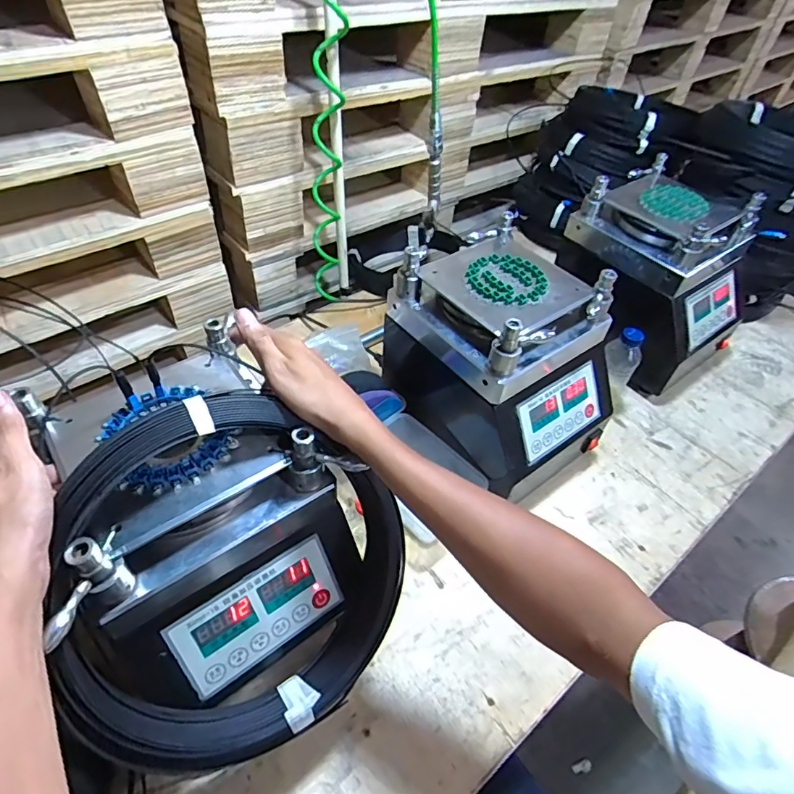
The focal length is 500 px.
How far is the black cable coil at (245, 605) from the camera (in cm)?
42.1
